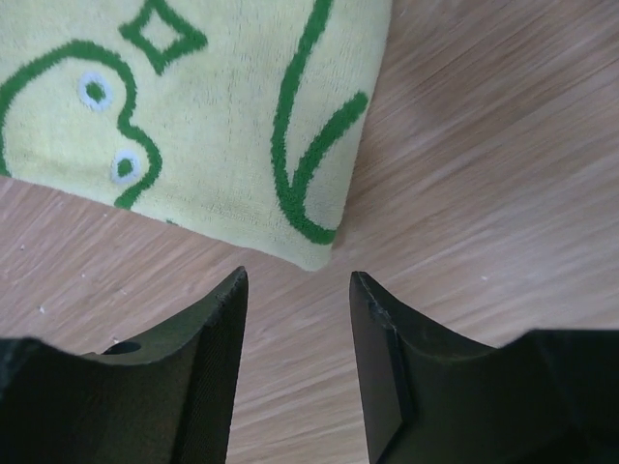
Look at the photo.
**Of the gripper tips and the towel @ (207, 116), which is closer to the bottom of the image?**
the gripper tips

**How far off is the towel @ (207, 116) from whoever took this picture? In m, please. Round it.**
0.18

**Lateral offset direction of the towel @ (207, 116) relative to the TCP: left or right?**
left

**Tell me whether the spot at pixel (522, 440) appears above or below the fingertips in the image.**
below

